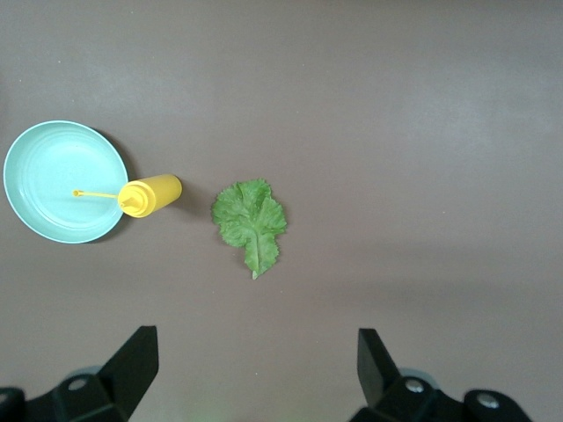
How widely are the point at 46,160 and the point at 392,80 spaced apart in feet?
1.910

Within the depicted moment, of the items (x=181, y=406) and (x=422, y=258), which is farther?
(x=181, y=406)

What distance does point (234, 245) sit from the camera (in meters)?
0.577

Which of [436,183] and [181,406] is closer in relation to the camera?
[436,183]

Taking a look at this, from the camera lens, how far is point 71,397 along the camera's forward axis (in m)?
0.099

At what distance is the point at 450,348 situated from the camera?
2.076 ft

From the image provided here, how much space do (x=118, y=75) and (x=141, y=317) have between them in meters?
0.417

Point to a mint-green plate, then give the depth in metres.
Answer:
(53, 181), 0.563 metres

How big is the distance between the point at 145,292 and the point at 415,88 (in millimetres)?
578

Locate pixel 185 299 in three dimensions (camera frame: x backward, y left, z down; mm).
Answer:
(-609, 177, 156)

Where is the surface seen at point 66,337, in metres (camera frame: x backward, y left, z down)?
(-0.618, 0.398, 0.229)

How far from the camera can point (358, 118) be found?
1.828 ft

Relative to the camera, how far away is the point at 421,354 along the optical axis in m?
0.634

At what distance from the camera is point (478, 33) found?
0.537 meters

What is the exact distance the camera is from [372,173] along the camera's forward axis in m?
0.573

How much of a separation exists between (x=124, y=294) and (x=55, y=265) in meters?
0.129

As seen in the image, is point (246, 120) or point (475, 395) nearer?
point (475, 395)

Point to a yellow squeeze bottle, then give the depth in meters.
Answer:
(149,194), 0.434 meters

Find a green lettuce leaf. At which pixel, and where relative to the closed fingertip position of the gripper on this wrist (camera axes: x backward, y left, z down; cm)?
[250,220], offset (-40.8, 4.5, -4.7)

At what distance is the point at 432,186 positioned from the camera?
0.579 metres
